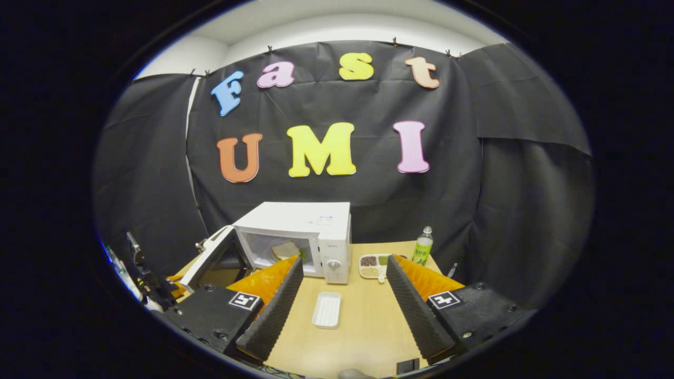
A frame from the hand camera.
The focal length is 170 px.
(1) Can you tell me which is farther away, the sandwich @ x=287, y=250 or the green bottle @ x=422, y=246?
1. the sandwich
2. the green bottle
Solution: 1.
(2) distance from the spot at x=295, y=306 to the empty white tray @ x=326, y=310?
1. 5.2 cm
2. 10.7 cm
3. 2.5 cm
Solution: 2.
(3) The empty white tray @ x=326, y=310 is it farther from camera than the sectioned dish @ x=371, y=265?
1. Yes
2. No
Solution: 2.
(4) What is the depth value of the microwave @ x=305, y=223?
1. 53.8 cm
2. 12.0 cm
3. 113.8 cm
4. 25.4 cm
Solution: 1.
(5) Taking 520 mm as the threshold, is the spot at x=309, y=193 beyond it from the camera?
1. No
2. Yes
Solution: 2.
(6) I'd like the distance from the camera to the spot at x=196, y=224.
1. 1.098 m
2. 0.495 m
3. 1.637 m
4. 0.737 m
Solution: 4.
